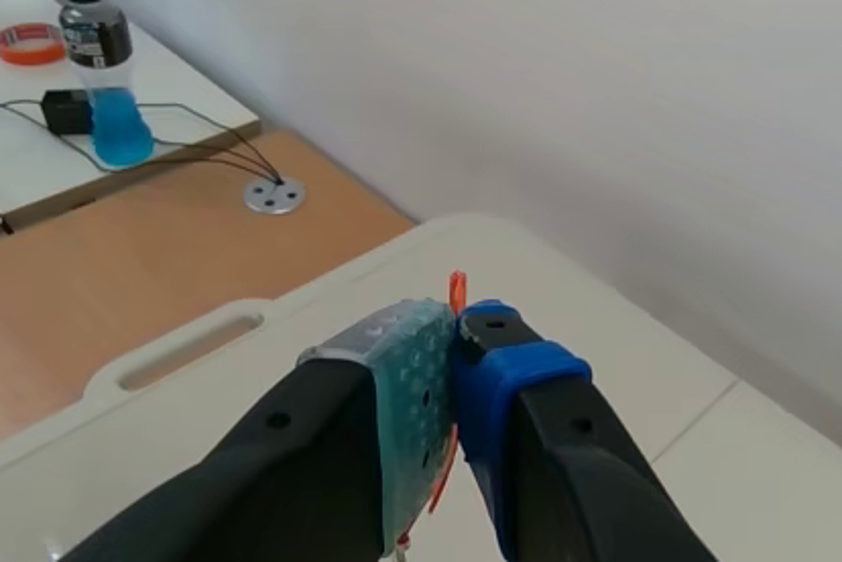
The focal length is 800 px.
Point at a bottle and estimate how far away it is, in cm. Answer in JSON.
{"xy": [96, 29], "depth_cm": 86.6}
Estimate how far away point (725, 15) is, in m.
0.60
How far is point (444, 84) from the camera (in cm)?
84.2
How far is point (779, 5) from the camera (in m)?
0.57
